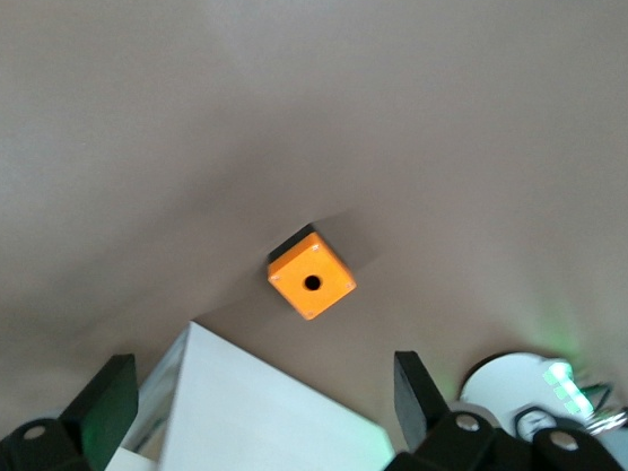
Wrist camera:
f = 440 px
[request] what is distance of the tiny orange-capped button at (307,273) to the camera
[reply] 50.9 centimetres
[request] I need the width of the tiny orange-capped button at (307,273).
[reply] 7.9 centimetres
